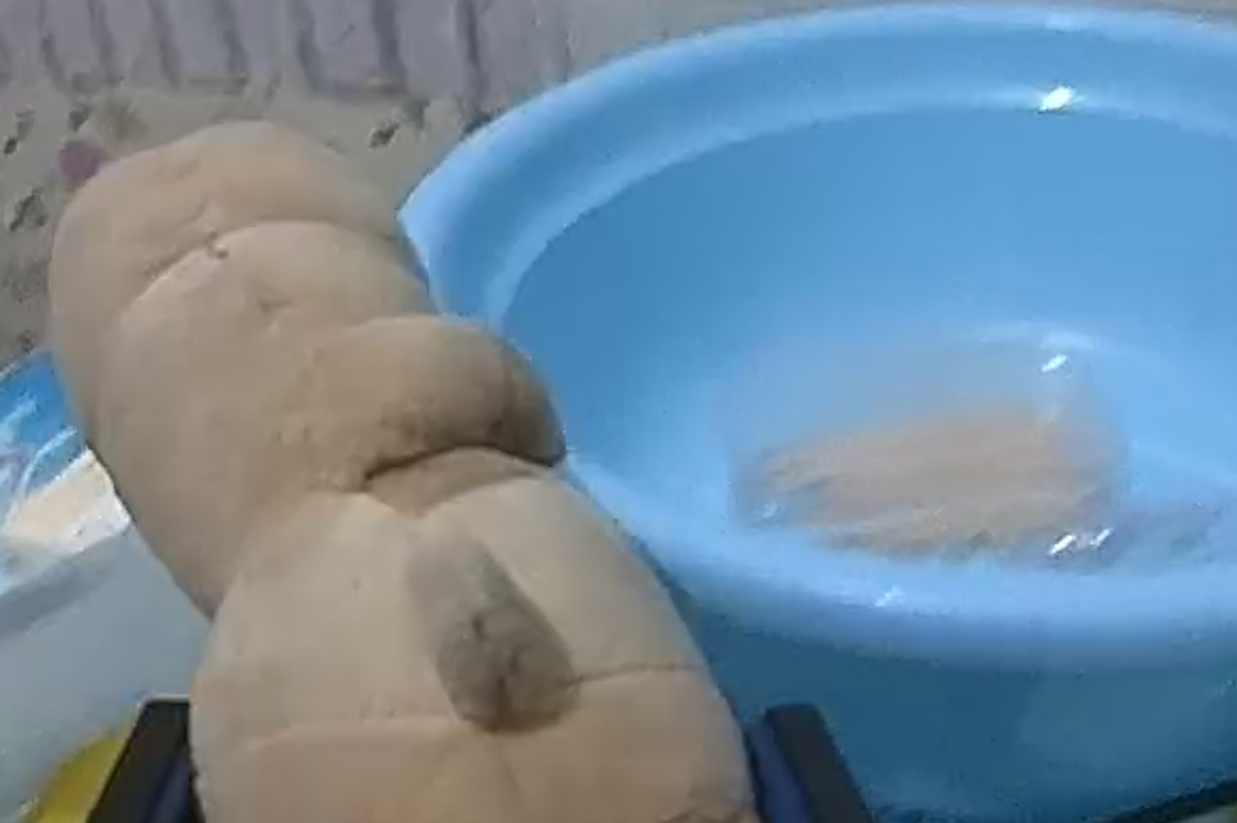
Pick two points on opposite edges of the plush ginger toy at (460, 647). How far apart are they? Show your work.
Actual size ~ 4.0 cm
Edge pixels: (190, 725), (660, 590)
Size in pixels = sqrt((660 - 190)**2 + (725 - 590)**2) = 489 px
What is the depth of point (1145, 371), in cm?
32.1
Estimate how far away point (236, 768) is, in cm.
9.8
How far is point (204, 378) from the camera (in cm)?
12.0
